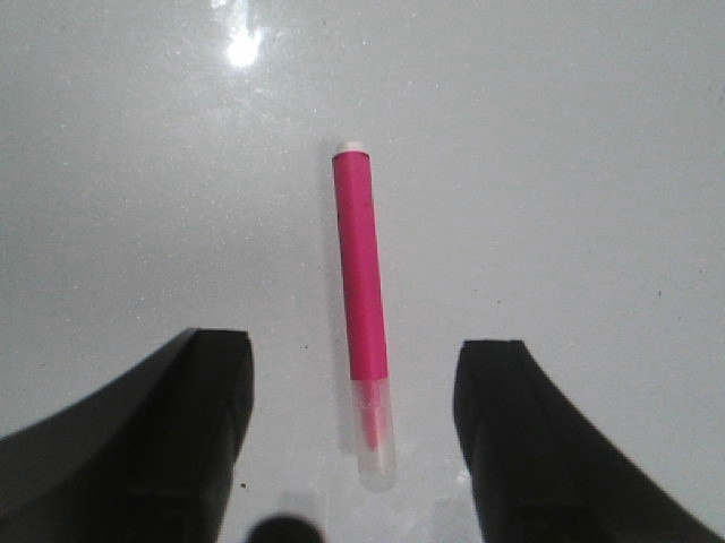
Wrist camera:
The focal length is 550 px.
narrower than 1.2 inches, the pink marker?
yep
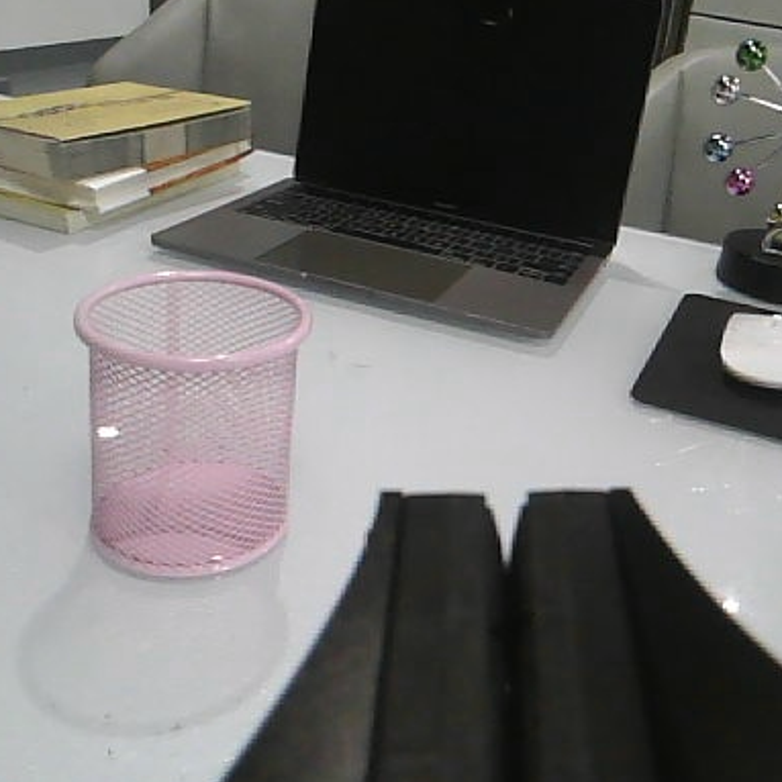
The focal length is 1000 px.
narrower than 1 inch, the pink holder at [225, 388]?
nope
